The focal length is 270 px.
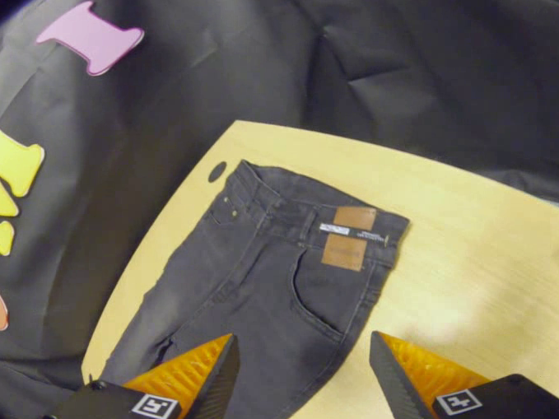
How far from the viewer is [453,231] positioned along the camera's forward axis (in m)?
0.176

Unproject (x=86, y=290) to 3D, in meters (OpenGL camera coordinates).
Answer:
(-0.574, -0.246, -0.582)

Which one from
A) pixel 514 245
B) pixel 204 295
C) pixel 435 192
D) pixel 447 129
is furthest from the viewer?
pixel 447 129

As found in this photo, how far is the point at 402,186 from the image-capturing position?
0.235 m

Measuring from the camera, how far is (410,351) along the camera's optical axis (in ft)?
0.322

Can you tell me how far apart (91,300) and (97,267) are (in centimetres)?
14.3

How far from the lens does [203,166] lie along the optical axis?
60.8 cm

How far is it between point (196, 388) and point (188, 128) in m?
0.643

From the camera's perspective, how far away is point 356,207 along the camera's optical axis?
0.700ft

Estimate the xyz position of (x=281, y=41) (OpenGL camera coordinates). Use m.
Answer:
(-0.006, 0.522, -0.582)

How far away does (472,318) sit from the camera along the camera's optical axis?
0.128 m

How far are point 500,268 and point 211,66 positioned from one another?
70.8 cm

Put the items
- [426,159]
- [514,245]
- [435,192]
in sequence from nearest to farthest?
[514,245] < [435,192] < [426,159]

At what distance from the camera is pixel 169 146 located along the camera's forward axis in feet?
1.956

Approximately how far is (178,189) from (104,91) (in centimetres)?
35.2

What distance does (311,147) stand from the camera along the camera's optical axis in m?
0.363

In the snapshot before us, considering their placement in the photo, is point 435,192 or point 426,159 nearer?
point 435,192

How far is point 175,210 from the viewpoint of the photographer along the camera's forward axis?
0.578 metres

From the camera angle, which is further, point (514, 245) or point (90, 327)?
point (90, 327)

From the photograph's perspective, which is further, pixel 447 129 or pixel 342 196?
pixel 447 129

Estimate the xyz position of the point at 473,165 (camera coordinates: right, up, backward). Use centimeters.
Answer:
(71.7, 20.6, -78.1)

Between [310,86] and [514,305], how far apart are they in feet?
2.430

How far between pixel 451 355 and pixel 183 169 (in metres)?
0.672
